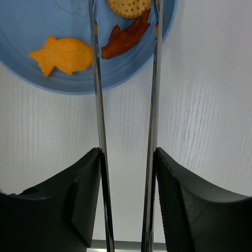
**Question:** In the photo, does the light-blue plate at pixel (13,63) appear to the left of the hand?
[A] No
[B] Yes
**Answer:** B

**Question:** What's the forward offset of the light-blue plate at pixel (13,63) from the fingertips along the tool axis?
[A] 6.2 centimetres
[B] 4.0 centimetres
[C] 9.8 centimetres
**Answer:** C

